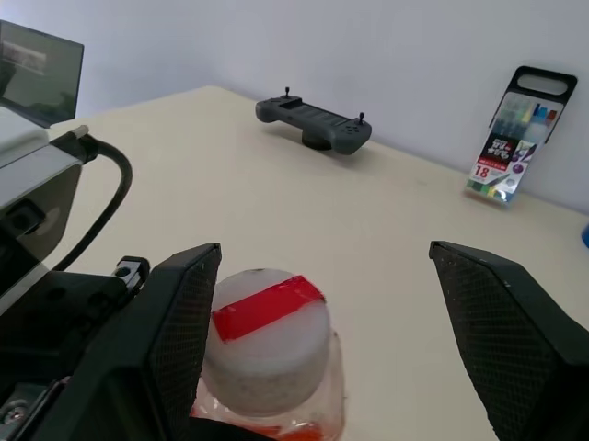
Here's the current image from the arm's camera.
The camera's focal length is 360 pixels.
(1) How long do you think the red strip at pixel <242, 317> is? Tell me briefly.
Solution: 31 mm.
(2) How far off is the red strip at pixel <242, 317> from whoever took this picture? Tell me briefly.
Solution: About 98 mm.
